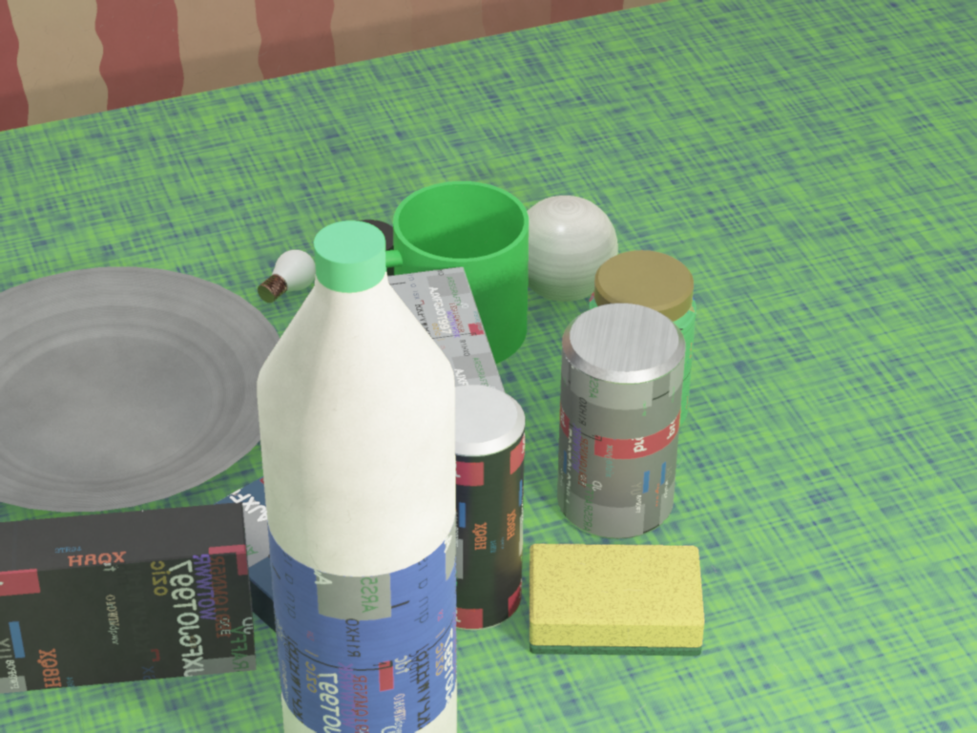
I want to know how far the ball at x=568, y=247 is from the plate at x=124, y=387. Use m.
Answer: 0.28
I want to know how far the sponge at x=615, y=600 is from the can at x=619, y=420. Use m.
Answer: 0.10
I want to know how far the surface at x=384, y=475 is from the surface at x=424, y=265. Use m.
Answer: 0.36
I want to know how far the surface at x=678, y=254 is from the surface at x=150, y=428. Use m.
Answer: 0.37
I want to know how far the surface at x=546, y=429 is from the surface at x=485, y=469. Use m.
Answer: 0.21
